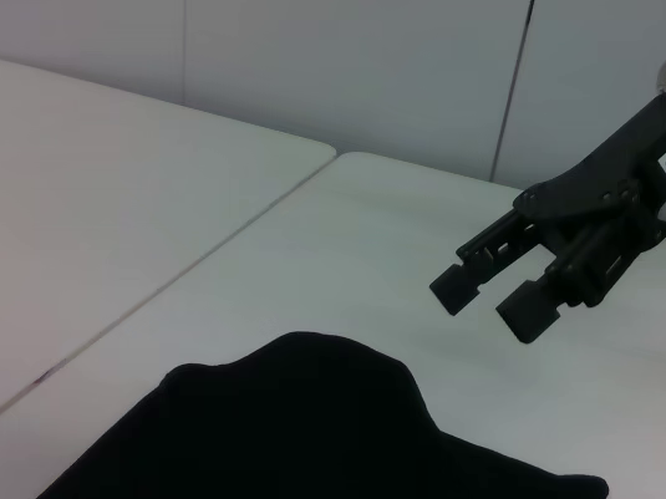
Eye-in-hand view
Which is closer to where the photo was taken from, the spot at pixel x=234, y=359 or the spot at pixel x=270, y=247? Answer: The spot at pixel x=234, y=359.
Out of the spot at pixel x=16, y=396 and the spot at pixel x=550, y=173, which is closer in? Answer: The spot at pixel x=16, y=396.
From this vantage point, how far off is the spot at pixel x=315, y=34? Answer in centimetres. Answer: Around 82.1 cm.
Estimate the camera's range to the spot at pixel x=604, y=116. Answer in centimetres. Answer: Around 75.3 cm.
